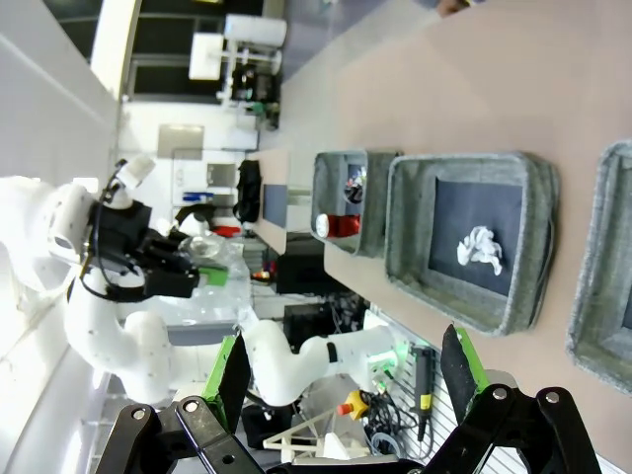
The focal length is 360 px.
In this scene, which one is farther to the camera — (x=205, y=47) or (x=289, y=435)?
(x=205, y=47)

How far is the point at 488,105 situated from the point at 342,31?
9.605 feet

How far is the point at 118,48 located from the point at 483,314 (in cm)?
652.2

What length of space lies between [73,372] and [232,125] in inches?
178.60

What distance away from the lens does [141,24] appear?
16.209ft

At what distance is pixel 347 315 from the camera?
2.893 m

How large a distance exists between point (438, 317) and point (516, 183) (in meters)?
0.279

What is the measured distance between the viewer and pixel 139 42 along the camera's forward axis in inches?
198.79

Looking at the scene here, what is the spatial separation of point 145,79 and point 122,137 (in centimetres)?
108.3

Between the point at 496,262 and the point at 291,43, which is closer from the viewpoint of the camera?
the point at 496,262

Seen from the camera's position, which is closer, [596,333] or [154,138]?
[596,333]

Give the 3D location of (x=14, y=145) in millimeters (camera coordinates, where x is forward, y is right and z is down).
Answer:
(1890, -2170, -729)

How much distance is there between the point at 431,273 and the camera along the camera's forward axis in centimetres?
61.7

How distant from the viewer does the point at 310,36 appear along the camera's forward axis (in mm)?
3607

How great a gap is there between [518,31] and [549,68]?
8.6 cm

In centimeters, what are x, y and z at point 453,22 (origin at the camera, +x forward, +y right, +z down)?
(52.0, 24.7, -39.6)

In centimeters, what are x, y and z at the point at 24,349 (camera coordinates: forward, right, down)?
(192.8, -209.1, 74.2)

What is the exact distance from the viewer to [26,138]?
81.94 inches

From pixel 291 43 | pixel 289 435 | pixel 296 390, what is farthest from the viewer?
pixel 291 43

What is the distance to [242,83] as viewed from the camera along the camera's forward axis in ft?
15.730

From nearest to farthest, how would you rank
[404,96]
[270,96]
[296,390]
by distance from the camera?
[404,96] < [296,390] < [270,96]

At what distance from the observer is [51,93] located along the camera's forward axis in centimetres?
243.8

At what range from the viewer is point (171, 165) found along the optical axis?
5.661 metres
